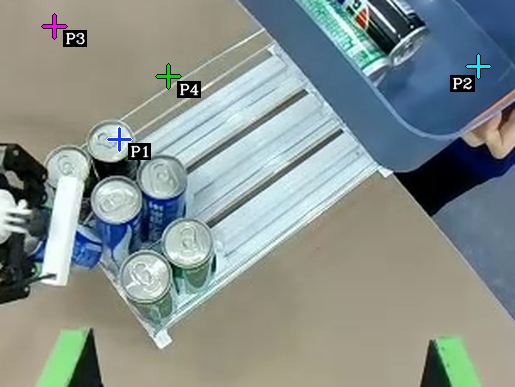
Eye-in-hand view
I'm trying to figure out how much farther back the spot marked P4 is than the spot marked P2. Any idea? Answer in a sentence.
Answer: The depth of the spot marked P4 exceeds that of the spot marked P2 by 27.3 centimetres.
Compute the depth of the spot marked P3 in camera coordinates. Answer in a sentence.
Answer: The scene depth at the spot marked P3 is 83.7 centimetres.
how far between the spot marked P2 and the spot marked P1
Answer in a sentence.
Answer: A straight line from the spot marked P2 to the spot marked P1 would be 37.9 centimetres long.
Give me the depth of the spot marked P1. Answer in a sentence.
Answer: The distance from the camera to the spot marked P1 is 64.3 centimetres.
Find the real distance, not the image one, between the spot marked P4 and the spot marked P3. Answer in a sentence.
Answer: The segment joining the spot marked P4 and the spot marked P3 has a length of 19.5 centimetres.
